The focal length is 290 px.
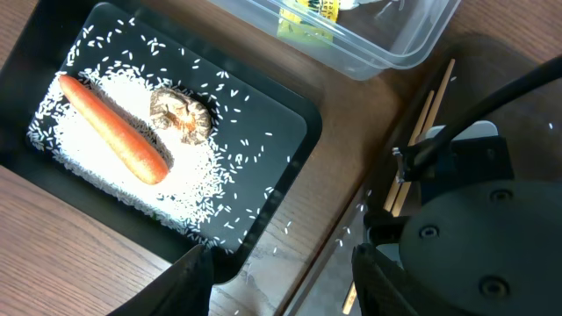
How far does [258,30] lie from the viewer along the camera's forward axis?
0.936 feet

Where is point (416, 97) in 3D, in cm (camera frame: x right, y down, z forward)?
(13.4, -6.1, 28.5)

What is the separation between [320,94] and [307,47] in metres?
0.046

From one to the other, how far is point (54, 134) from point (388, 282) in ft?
1.136

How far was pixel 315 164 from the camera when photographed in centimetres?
29.1

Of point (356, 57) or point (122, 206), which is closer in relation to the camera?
point (356, 57)

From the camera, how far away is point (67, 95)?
268mm

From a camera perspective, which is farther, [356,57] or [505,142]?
[356,57]

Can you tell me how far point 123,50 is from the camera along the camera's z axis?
0.286 m

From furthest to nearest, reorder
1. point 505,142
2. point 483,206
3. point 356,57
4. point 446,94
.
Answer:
point 446,94 > point 356,57 > point 505,142 > point 483,206

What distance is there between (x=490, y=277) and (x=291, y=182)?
21.4cm

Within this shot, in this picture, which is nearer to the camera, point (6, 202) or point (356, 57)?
point (356, 57)

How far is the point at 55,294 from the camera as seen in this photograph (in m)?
0.303

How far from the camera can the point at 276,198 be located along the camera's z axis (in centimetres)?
28.9

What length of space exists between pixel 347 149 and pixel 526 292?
0.222m

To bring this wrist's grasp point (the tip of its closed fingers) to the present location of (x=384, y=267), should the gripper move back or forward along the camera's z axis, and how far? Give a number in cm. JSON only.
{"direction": "back", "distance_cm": 2.1}

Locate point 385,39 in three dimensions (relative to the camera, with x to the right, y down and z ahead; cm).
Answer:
(10.3, -11.9, 28.4)

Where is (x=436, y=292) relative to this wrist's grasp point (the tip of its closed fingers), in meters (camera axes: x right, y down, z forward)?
(0.047, 0.006, -0.012)

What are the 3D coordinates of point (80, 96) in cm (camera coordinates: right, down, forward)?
(-19.1, -5.8, 26.5)

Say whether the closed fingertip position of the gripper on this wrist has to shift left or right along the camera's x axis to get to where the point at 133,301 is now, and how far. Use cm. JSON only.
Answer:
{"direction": "left", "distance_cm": 3.0}

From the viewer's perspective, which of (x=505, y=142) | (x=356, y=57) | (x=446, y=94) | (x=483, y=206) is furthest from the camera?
(x=446, y=94)

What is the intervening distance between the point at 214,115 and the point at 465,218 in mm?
238

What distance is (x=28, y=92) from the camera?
27.7 cm

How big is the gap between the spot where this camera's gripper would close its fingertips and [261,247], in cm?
20.9

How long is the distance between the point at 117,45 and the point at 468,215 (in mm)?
327

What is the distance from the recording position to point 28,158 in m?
0.285

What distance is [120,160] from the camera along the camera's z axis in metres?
0.265
